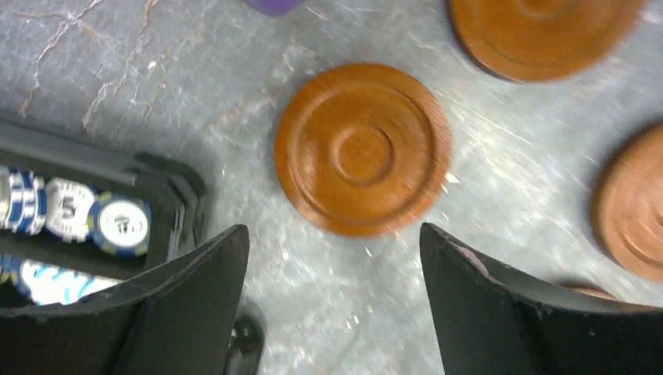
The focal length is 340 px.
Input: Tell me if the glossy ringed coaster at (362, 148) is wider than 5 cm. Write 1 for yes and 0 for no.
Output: 1
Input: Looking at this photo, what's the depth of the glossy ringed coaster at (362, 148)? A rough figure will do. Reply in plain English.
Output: 21 cm or so.
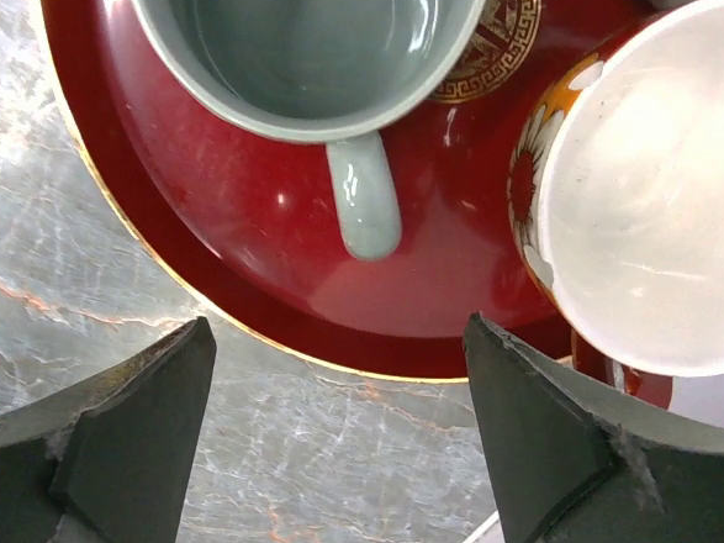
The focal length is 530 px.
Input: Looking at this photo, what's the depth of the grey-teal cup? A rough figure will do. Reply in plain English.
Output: 21 cm or so.
